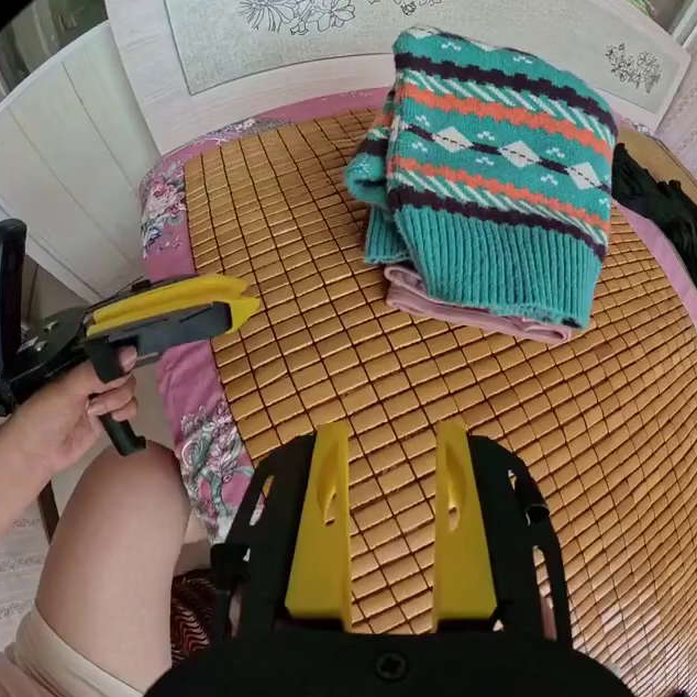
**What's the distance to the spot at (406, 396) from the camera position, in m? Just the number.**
0.322

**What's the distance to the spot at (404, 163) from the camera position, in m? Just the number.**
0.261

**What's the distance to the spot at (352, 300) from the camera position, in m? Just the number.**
0.371

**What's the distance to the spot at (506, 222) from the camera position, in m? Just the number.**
0.260

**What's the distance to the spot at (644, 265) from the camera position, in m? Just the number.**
0.412

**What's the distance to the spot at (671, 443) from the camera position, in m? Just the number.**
0.280

